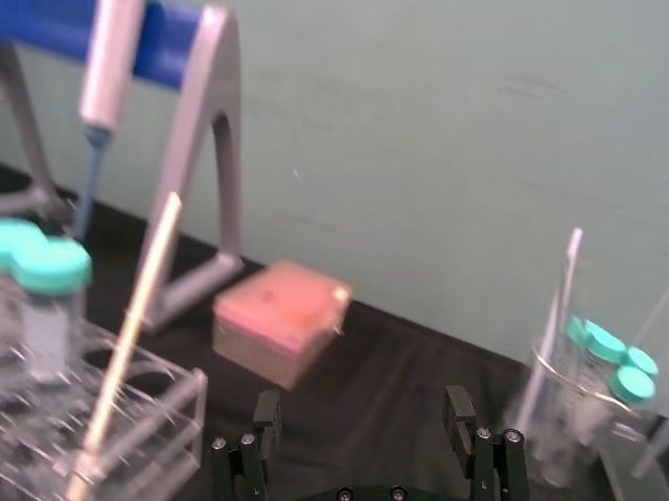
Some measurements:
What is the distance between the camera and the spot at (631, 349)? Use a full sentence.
From the viewpoint of this photo, the spot at (631, 349) is 11.5 in away.
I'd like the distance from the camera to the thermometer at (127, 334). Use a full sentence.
The thermometer at (127, 334) lies at roughly 8.1 in from the camera.
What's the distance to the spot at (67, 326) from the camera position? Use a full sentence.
The camera sees the spot at (67, 326) at a depth of 9.1 in.
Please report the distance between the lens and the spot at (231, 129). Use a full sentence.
In this image, the depth of the spot at (231, 129) is roughly 15.4 in.
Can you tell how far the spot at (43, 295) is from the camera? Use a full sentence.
In this image, the depth of the spot at (43, 295) is roughly 8.6 in.
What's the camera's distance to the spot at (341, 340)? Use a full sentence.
Measured from the camera, the spot at (341, 340) is 16.8 in away.
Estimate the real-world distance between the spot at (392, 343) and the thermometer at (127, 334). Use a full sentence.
The distance separating the spot at (392, 343) and the thermometer at (127, 334) is roughly 11.5 in.
